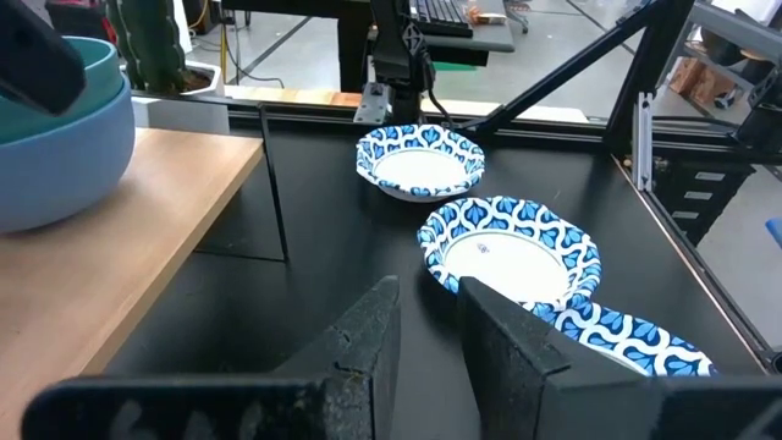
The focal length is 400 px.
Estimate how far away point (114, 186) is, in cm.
25.7
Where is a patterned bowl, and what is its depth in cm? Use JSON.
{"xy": [419, 160], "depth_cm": 59.3}
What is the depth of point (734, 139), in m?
0.70
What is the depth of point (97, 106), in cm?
22.9
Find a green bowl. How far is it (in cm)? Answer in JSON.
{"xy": [26, 122], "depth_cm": 19.6}
